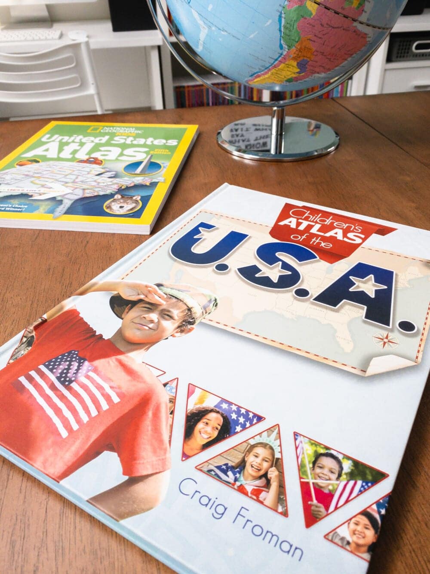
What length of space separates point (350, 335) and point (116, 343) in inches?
8.3

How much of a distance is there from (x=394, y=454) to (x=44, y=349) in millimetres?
295

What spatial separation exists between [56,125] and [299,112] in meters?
0.52

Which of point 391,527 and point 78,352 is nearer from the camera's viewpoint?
point 391,527

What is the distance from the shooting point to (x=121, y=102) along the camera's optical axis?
2.67 metres

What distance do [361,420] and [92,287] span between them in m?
0.30

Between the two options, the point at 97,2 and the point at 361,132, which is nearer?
the point at 361,132

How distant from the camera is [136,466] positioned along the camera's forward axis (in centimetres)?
29

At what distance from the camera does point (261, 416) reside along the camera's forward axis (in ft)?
1.06

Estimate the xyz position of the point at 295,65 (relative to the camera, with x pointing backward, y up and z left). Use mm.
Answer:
(-614, 317, -115)

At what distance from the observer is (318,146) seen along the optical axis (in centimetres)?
78

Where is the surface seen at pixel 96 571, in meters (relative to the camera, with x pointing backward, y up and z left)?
(-0.26, -0.17, 0.07)

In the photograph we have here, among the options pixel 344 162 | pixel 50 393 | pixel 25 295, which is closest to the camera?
pixel 50 393

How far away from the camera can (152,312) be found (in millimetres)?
418

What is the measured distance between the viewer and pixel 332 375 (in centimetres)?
35

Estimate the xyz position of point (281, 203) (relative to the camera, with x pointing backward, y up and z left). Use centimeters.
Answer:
(-62, 12, -10)

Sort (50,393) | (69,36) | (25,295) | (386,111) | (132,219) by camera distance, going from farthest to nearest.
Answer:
(69,36) > (386,111) > (132,219) > (25,295) > (50,393)

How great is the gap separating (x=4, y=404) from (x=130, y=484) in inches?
4.9

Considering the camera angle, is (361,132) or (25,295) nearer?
(25,295)

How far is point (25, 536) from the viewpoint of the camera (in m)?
0.27

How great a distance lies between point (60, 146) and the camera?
2.58 ft

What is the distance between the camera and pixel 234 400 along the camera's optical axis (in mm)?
334

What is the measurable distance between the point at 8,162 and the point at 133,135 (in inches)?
9.1
